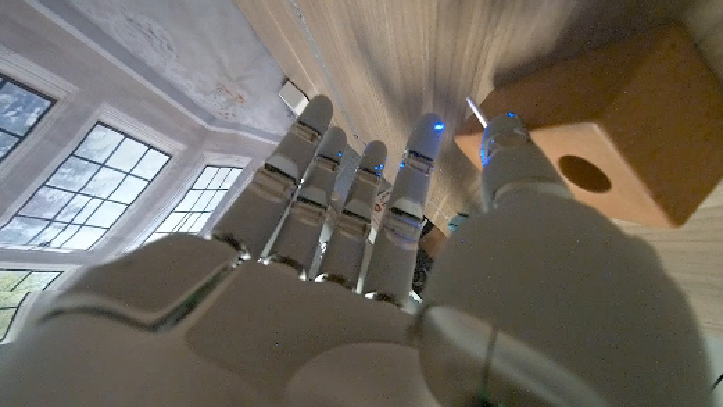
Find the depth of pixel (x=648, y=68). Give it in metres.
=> 0.101 m
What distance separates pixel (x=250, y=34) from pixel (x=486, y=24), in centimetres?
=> 63.2 cm
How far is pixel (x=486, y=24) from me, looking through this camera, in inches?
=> 6.4 in
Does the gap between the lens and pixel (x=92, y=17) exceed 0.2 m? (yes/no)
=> Yes
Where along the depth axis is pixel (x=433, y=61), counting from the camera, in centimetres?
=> 22.6 cm
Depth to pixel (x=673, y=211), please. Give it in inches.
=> 4.4 in
